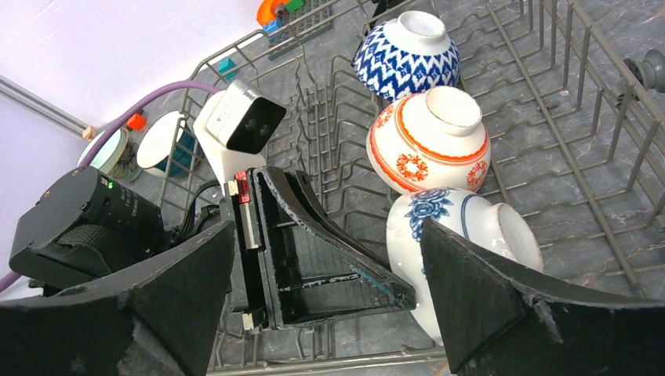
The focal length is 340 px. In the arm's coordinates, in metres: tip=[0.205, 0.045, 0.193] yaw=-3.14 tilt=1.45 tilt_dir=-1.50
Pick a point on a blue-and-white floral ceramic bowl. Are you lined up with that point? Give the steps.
Blue-and-white floral ceramic bowl: pixel (407, 56)
Going straight down, the gripper lands at: (381, 267)
Offset right in the image ≈ 0.028 m
Offset up in the image ≈ 0.210 m
Image right, in the arm's axes = (cos(yaw), sin(yaw)) = (cos(-3.14), sin(-3.14)) = (-1.000, -0.002)
Image up, in the arm's axes = (-sin(yaw), cos(yaw)) = (0.002, -1.000)
Move = offset right × image right + offset up × image up = 0.028 × (-1.000, -0.002) + 0.210 × (0.002, -1.000) = (-0.028, -0.210) m
Goal = tip + move = (0.205, 0.045) + (-0.028, -0.210) = (0.177, -0.165) m
Distance to move = √((-0.028)² + (-0.210)²) = 0.212 m
Lined up (within 0.02 m)? 0.212 ≥ 0.02, so no
